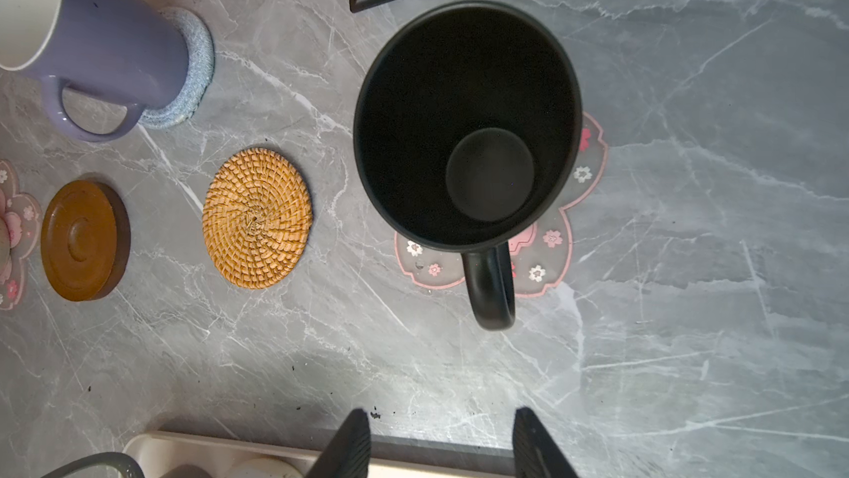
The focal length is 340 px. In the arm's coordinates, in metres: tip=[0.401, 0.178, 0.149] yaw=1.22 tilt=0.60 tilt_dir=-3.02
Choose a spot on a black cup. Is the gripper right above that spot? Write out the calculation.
Black cup: at (437, 135)
Spot straight below the gripper: (496, 326)
Offset right in the picture: about -0.029 m
Offset up in the picture: about 0.111 m
Picture right, in the arm's axes = (cos(yaw), sin(yaw)) = (cos(1.22), sin(1.22)) = (0.344, 0.939)
Picture up, in the arm's axes = (-sin(yaw), cos(yaw)) = (-0.939, 0.344)
Move = offset right * picture right + offset up * picture up = -0.029 * (0.344, 0.939) + 0.111 * (-0.939, 0.344) = (-0.114, 0.011) m
Target = tip + move = (0.401, 0.178) + (-0.114, 0.011) = (0.287, 0.189) m
Length of the move = sqrt((-0.114)^2 + 0.011^2) = 0.115 m
Lined up (within 0.02 m)? 0.115 >= 0.02, so no
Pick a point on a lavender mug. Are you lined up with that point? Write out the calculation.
Lavender mug: at (70, 31)
Spot straight below the gripper: (496, 326)
Offset right in the picture: about -0.267 m
Offset up in the picture: about 0.182 m
Picture right, in the arm's axes = (cos(yaw), sin(yaw)) = (cos(1.22), sin(1.22)) = (0.344, 0.939)
Picture up, in the arm's axes = (-sin(yaw), cos(yaw)) = (-0.939, 0.344)
Move = offset right * picture right + offset up * picture up = -0.267 * (0.344, 0.939) + 0.182 * (-0.939, 0.344) = (-0.263, -0.188) m
Target = tip + move = (0.401, 0.178) + (-0.263, -0.188) = (0.138, -0.010) m
Length of the move = sqrt((-0.263)^2 + (-0.188)^2) = 0.323 m
Lined up (within 0.02 m)? 0.323 >= 0.02, so no
